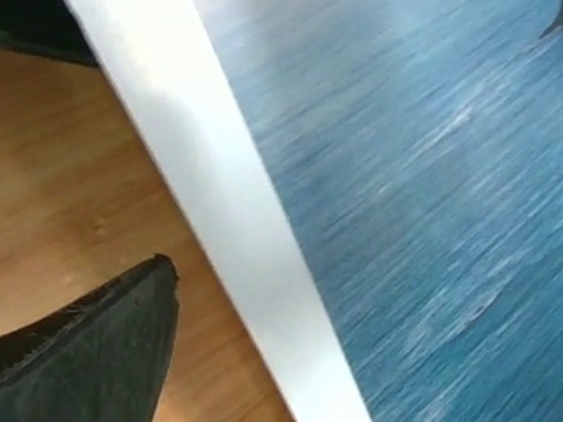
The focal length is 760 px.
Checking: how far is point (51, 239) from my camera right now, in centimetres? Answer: 17.5 cm
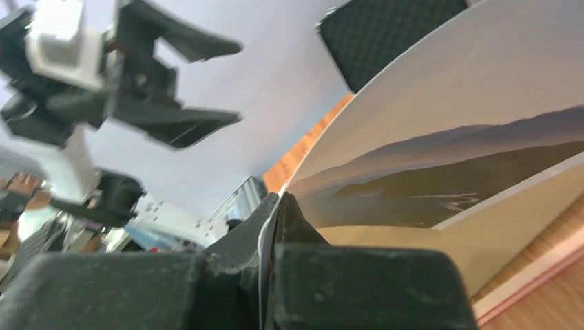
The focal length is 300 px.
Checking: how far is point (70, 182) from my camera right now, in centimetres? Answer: 46.3 cm
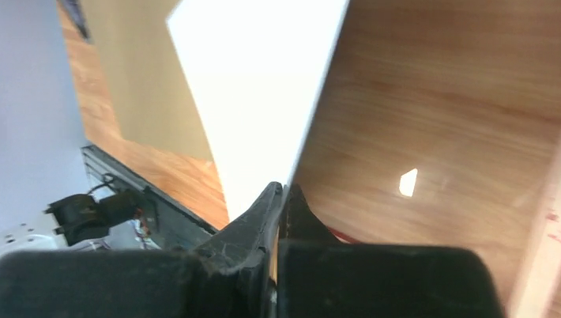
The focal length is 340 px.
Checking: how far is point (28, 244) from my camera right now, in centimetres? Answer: 58.1 cm
